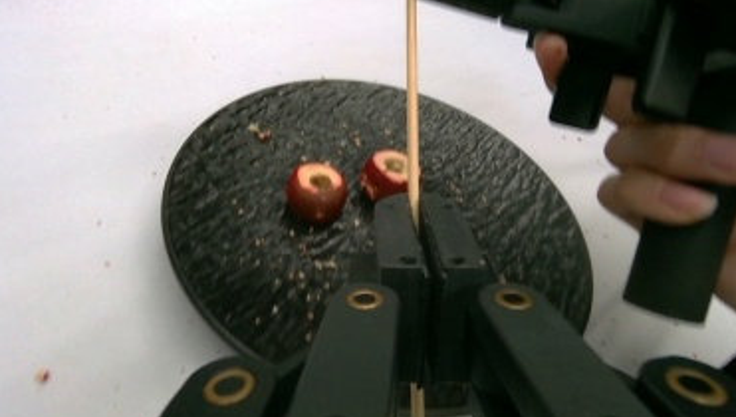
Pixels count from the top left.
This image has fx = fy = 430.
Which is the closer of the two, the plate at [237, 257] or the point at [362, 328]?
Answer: point at [362, 328]
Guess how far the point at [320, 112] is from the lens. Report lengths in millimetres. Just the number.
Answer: 262
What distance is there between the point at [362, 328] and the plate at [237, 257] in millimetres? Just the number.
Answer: 126
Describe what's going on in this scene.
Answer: A black gripper holds a thin wooden stick over a dark, textured plate on a white surface. Small red, round pieces with hollowed tops sit on the plate among scattered crumbs. On the right, a person's hand grips a black handle.
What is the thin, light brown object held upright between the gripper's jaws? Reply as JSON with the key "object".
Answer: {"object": "wooden stick"}
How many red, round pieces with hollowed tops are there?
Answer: Two
